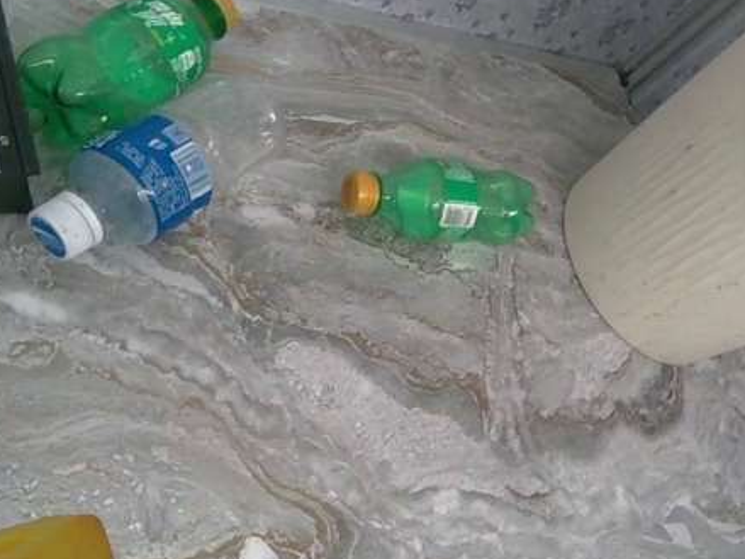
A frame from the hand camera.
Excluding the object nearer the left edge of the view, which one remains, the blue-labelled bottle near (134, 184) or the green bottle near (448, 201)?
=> the green bottle
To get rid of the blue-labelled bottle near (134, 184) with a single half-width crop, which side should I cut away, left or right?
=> left
